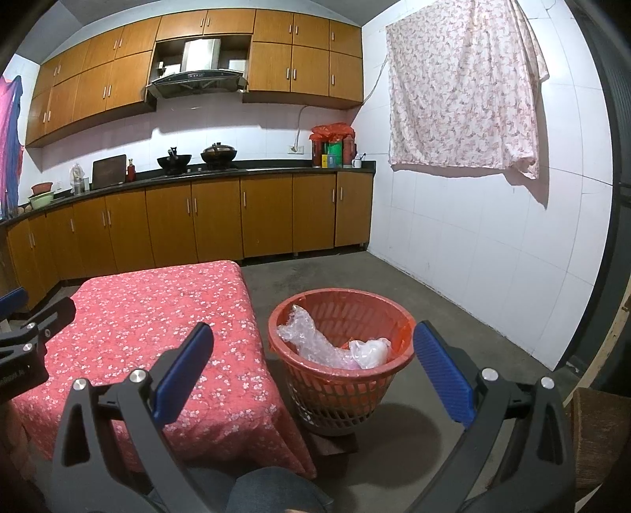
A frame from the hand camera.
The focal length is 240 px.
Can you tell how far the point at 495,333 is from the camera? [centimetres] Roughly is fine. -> 103 centimetres
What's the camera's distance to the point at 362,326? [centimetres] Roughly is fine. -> 55 centimetres
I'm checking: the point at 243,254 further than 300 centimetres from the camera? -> nope
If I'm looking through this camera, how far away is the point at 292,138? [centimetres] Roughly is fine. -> 221 centimetres
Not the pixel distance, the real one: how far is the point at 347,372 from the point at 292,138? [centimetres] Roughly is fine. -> 235 centimetres
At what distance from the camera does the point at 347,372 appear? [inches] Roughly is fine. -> 12 inches
